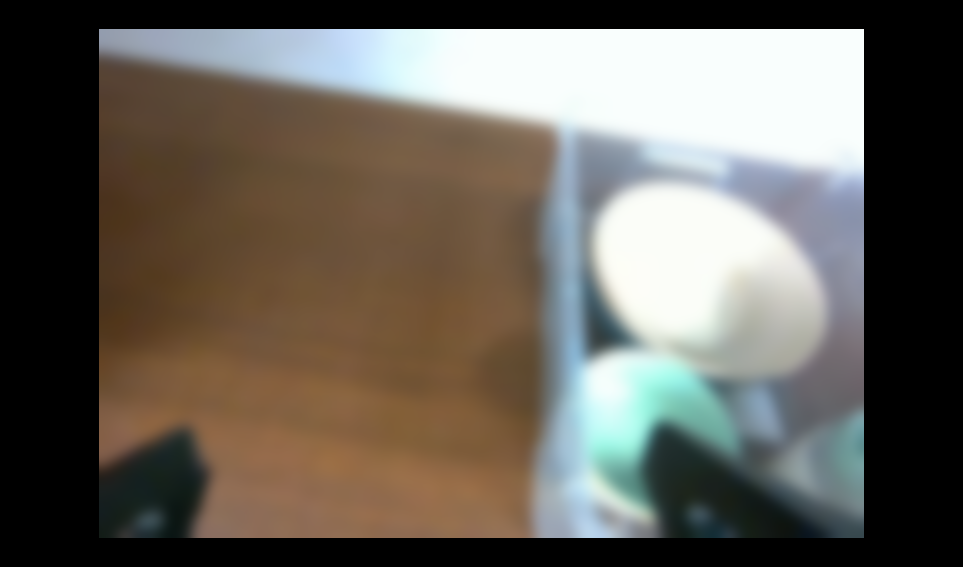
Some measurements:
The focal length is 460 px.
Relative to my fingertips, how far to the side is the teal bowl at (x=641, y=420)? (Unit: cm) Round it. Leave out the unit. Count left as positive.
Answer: -17
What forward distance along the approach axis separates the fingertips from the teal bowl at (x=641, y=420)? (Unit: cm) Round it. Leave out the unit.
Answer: 22
